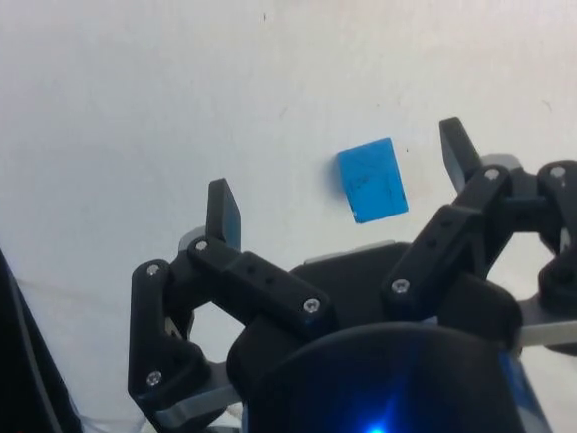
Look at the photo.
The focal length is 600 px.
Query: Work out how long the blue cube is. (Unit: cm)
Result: 6.9 cm.
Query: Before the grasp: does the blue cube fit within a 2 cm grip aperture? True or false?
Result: False.
